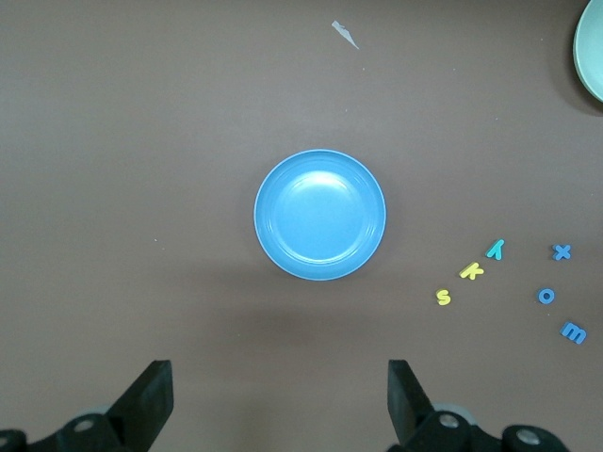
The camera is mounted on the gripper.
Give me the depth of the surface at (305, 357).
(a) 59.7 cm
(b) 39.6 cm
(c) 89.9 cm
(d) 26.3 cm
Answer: (a)
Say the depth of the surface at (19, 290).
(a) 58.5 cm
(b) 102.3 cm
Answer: (a)
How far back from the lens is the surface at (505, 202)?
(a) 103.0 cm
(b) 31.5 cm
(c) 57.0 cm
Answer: (c)
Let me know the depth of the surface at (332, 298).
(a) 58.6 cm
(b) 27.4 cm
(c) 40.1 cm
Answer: (a)
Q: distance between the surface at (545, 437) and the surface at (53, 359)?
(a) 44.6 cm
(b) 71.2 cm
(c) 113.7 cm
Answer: (b)
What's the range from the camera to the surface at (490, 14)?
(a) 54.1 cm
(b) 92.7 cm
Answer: (a)
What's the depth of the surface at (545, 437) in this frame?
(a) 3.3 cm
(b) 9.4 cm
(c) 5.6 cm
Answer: (b)
